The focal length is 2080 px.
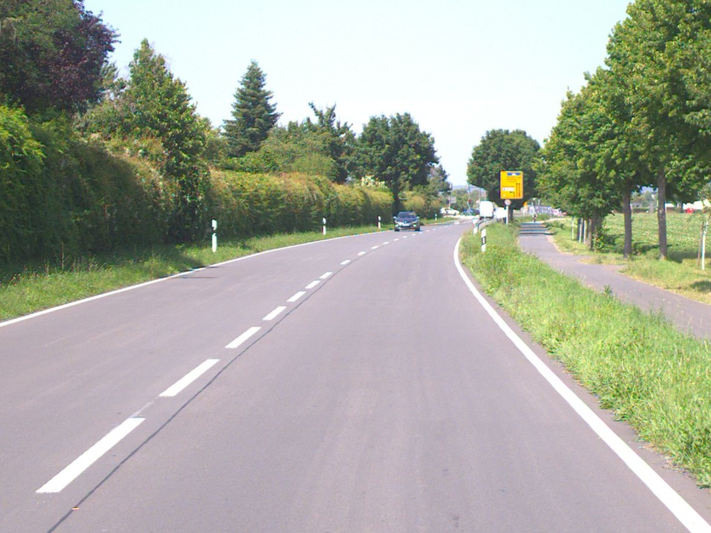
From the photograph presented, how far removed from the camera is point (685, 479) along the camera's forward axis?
39.2 feet

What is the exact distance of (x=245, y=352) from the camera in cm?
2220

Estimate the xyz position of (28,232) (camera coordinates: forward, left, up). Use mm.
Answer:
(40125, 6278, 647)

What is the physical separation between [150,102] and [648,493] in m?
58.1

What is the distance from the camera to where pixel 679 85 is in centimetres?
5344

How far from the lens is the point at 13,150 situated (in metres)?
38.9

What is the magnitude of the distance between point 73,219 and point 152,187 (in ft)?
39.4

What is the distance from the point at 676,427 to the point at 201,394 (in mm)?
4860

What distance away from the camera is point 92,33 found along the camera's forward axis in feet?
157

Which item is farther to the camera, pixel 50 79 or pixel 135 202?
pixel 135 202

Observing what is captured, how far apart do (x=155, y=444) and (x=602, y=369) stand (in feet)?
21.2

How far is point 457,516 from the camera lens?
411 inches

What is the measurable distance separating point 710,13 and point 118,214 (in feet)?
54.1

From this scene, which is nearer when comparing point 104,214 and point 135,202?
point 104,214

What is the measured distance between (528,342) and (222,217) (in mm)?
50984

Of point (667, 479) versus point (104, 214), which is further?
point (104, 214)

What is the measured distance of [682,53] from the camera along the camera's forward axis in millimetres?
53218

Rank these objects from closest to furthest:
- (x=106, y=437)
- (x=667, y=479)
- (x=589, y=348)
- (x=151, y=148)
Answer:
(x=667, y=479)
(x=106, y=437)
(x=589, y=348)
(x=151, y=148)

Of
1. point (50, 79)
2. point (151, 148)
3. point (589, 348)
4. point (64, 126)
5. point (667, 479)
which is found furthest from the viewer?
point (151, 148)

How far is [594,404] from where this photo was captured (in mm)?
16840

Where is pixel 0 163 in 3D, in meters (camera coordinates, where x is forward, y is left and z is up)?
(38.21, 6.48, 1.86)

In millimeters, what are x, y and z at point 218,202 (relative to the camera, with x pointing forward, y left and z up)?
(74070, 4862, 2268)

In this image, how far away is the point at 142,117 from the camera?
2691 inches
